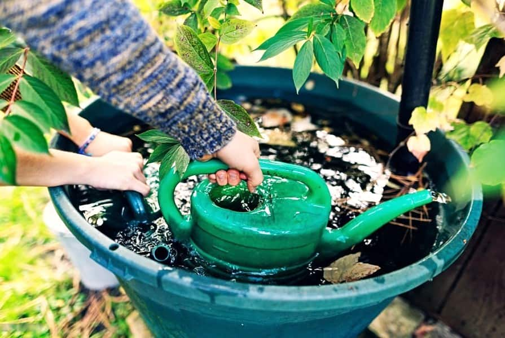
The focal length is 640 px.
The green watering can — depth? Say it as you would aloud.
nine hundred four millimetres
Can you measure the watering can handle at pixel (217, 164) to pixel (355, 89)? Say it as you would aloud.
five hundred sixty-nine millimetres
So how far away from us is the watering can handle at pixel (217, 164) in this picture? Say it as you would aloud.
eight hundred eighty-two millimetres
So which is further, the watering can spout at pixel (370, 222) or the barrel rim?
the watering can spout
